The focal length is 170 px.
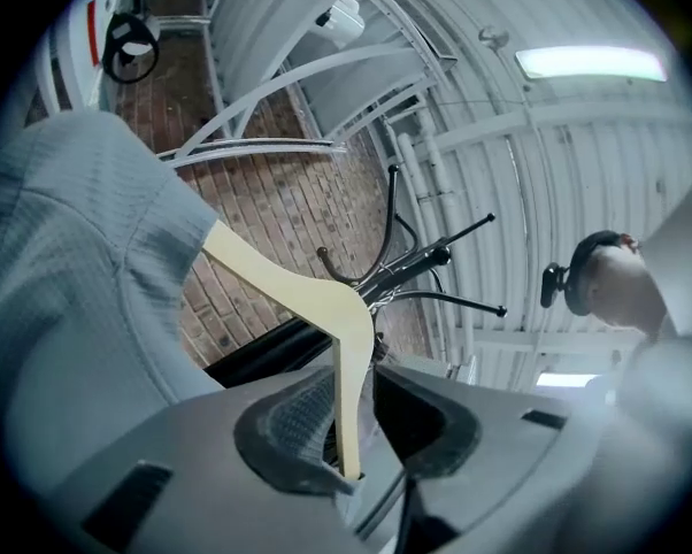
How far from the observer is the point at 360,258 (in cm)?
101.3

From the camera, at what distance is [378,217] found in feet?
3.821

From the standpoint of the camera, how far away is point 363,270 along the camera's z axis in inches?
40.33

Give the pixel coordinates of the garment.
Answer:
[75,272]

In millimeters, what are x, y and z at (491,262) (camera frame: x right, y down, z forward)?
(1326, -137, 1301)

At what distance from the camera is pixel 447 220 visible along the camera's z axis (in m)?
1.087

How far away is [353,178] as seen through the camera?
1.004 meters

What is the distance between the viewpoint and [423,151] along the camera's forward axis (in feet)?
3.661

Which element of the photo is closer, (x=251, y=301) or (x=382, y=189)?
(x=251, y=301)

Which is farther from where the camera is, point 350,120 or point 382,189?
point 382,189

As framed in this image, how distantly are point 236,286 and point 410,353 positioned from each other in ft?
4.752

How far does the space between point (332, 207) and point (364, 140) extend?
2.403ft

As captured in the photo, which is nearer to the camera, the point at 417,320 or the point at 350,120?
the point at 350,120

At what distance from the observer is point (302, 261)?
2.474 feet

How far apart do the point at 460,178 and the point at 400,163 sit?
22.59 inches

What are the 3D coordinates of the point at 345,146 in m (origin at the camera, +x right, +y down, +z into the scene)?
(-0.008, -0.843, 0.969)

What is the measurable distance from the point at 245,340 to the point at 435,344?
1.900m

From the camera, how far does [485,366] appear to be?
1746 mm
